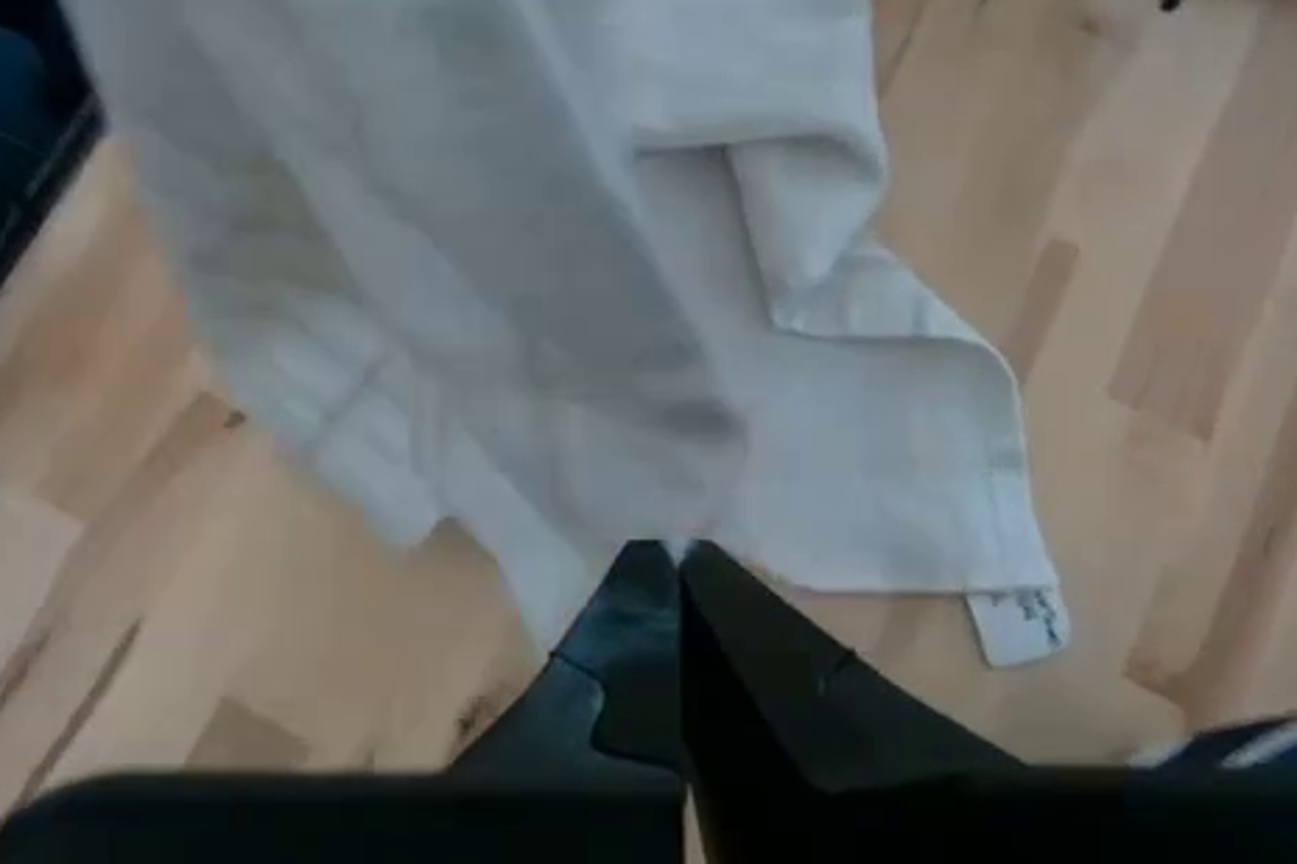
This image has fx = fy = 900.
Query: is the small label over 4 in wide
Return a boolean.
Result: False
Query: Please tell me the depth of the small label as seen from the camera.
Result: 14.0 in
